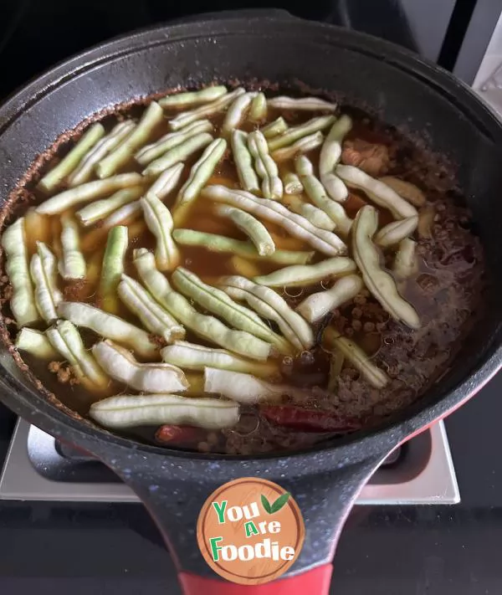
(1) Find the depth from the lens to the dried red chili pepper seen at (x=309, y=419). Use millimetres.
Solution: 479mm
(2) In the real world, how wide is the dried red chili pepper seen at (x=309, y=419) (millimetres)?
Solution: 12mm
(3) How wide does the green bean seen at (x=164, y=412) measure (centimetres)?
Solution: 1.6cm
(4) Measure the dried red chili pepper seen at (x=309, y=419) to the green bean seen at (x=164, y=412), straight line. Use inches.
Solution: 3.1in
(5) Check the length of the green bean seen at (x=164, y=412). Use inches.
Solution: 3.2in
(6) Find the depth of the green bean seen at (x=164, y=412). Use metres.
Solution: 0.484m
